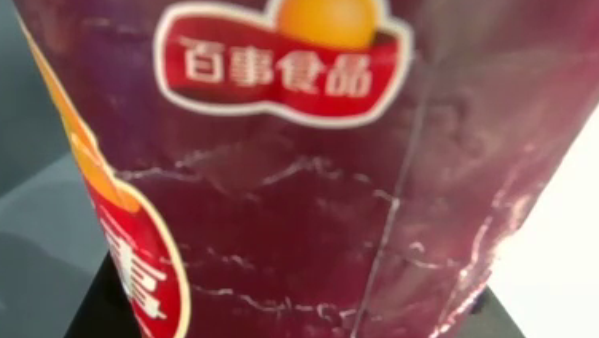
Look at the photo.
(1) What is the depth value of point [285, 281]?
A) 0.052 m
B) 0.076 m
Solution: A
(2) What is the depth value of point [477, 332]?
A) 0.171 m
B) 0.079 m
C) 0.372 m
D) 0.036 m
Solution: B
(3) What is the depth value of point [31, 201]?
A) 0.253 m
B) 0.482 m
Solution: A
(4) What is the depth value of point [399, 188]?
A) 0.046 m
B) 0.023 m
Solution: A
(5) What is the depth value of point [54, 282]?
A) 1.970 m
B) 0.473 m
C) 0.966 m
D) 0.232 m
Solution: D
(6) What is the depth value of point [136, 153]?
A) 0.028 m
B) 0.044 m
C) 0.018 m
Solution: B
